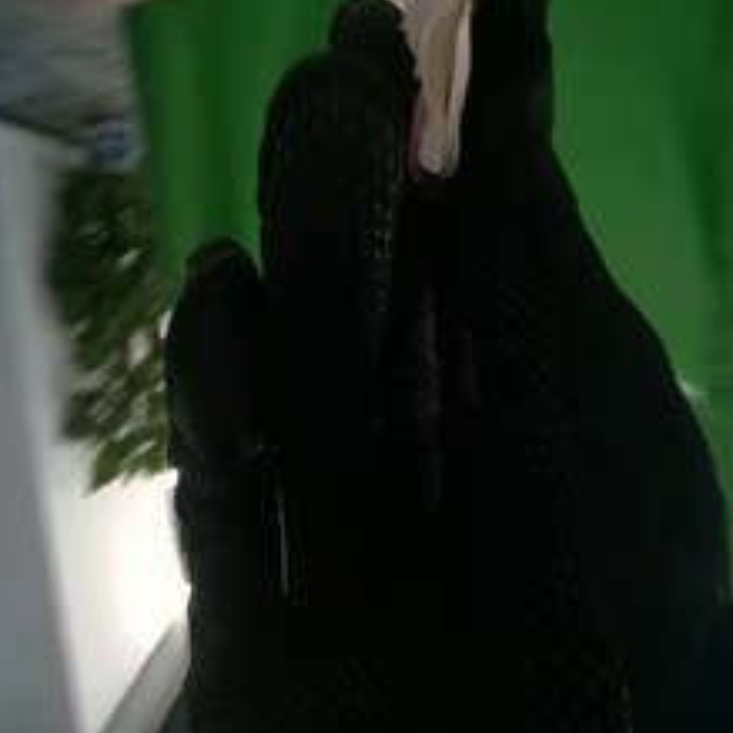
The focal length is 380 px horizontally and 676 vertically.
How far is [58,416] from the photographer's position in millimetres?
2363

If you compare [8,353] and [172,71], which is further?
[8,353]

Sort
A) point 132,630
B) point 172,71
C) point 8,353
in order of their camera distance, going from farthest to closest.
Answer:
point 132,630 > point 8,353 > point 172,71

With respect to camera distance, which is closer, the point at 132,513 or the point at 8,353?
the point at 8,353

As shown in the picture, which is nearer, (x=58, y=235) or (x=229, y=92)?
(x=229, y=92)

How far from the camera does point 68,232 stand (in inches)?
95.37

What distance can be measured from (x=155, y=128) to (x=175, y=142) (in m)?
0.06

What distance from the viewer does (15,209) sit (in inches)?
84.91

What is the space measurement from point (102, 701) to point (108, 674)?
94 millimetres

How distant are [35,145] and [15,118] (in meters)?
0.12

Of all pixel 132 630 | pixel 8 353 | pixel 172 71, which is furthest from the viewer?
pixel 132 630

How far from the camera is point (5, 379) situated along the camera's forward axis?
2165mm

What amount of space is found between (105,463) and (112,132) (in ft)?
4.10

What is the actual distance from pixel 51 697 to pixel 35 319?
1.32 metres

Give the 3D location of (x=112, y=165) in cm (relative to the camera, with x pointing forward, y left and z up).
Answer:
(251.0, 169.9, 75.5)

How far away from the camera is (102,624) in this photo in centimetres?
257.8

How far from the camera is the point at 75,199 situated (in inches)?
95.75

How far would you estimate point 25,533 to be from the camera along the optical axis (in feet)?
7.42

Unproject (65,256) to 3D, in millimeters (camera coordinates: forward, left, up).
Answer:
(2415, 1934, 400)

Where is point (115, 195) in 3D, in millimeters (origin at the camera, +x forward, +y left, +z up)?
(2497, 1667, 639)

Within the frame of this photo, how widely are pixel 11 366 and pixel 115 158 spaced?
0.93m

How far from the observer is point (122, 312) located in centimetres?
253.6

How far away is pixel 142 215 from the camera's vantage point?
100.28 inches
